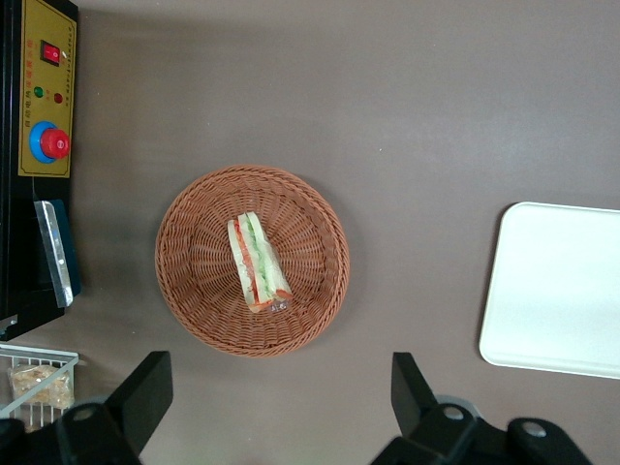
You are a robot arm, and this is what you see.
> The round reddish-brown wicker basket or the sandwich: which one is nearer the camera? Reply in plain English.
It's the sandwich.
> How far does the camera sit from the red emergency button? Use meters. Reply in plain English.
Looks like 0.528 m.
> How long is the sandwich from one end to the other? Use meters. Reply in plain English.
Maybe 0.163 m.
